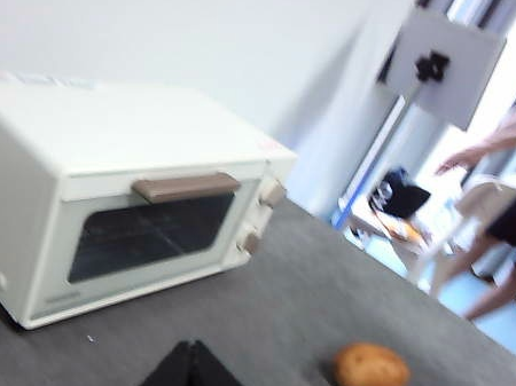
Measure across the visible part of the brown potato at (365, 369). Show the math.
Actual size ~ 8.8 cm
Edge pixels: (335, 369), (408, 369)
Size in pixels = 408 - 335 = 73 px
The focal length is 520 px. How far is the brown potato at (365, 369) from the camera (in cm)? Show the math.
Distance = focal length * actual size / size in pixels = 520 * 8.8 / 73 = 62.7 cm
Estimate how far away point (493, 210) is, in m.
1.82
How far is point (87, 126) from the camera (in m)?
0.51
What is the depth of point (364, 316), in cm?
79.7
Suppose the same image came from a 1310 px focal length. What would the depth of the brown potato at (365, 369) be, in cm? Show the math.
Distance = focal length * actual size / size in pixels = 1310 * 8.8 / 73 = 157.9 cm
